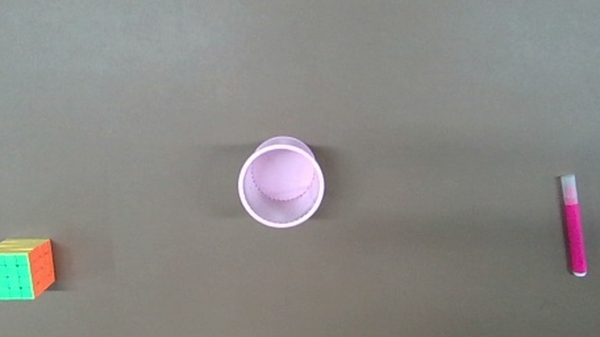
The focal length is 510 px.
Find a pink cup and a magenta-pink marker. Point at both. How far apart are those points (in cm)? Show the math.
Pink cup: at (280, 182), depth ≈ 63.2 cm
Magenta-pink marker: at (570, 183), depth ≈ 61.6 cm
Offset across the image ≈ 35.2 cm
Depth offset = 63.2 - 61.6 = 1.6 cm
Straight-line distance = sqrt(offset across the image^2 + depth offset^2) = sqrt(35.2^2 + 1.6^2) = 35.2 cm
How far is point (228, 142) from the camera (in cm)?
62.9
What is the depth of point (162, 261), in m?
0.669
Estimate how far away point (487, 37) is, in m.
0.587
